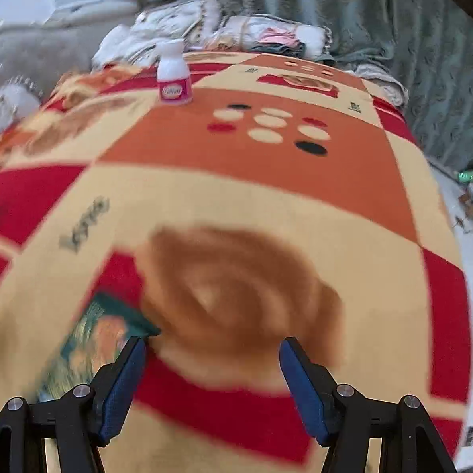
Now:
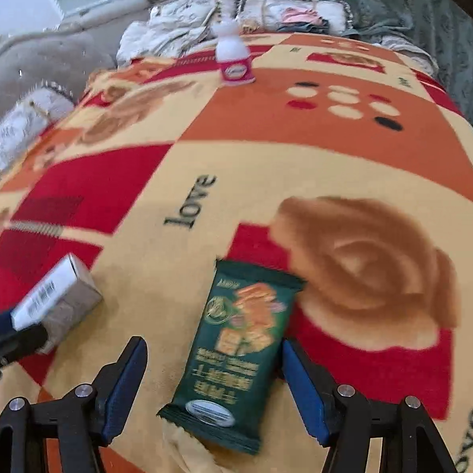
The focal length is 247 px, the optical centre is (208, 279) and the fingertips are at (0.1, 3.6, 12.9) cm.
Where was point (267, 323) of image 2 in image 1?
[110, 352]
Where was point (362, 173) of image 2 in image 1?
[253, 200]
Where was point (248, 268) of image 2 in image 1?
[110, 294]
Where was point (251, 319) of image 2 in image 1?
[99, 347]
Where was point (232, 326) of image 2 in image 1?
[84, 352]
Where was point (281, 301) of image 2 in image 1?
[129, 330]
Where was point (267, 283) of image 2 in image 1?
[121, 312]
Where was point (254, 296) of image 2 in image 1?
[107, 323]
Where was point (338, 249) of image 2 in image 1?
[197, 281]
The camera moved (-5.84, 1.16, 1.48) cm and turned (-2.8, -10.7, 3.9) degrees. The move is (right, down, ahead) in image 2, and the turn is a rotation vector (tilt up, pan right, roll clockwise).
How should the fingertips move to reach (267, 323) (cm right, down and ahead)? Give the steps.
Match in image 1: (110, 352)
Lens distortion: too large to triangulate
Depth ≈ 11.5 cm
Right of the camera = (x − centre x) × depth ÷ focal length = (267 − 208) × 11.5 ÷ 247 = 2.7 cm
Down from the camera = (y − centre y) × depth ÷ focal length = (323 − 279) × 11.5 ÷ 247 = 2.0 cm
Offset = (right, down, depth) − fingertips = (2.7, 2.0, 11.5) − (0.1, 3.6, 12.9) = (2.6, -1.6, -1.4) cm
Between the fingers? no
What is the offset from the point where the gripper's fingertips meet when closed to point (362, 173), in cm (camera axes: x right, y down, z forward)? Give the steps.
Match in image 1: (253, 200)
Lens distortion: too large to triangulate
Depth ≈ 15.4 cm
Right of the camera ≈ 12.1 cm
Down from the camera ≈ -8.4 cm
Offset = (right, down, depth) − fingertips = (12.1, -8.4, 15.4) − (0.1, 3.6, 12.9) = (12.0, -12.0, 2.5) cm
Between the fingers? no
